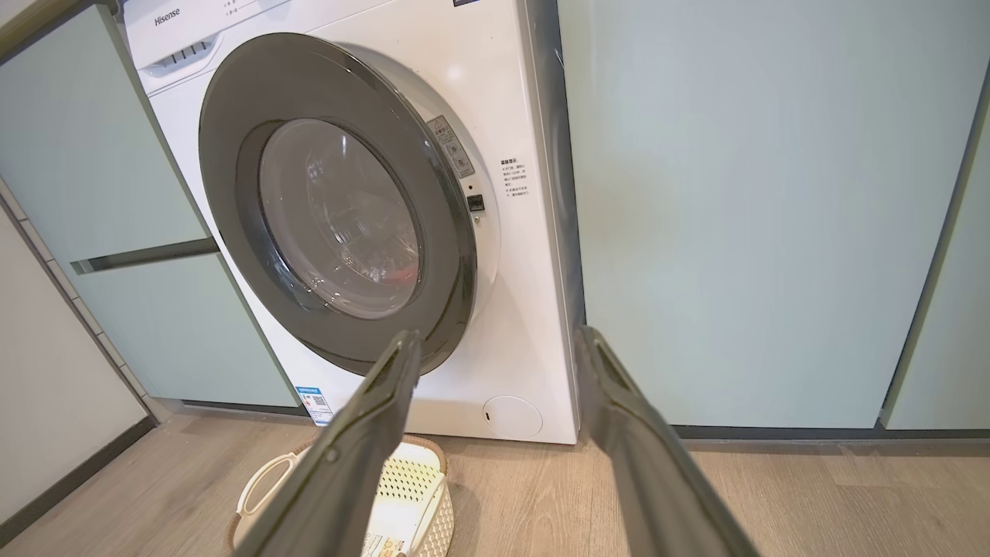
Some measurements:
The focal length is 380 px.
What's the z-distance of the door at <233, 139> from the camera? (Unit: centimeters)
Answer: Looks like 55.3 centimeters.
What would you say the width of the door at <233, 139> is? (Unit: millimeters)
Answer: 515 millimeters or so.
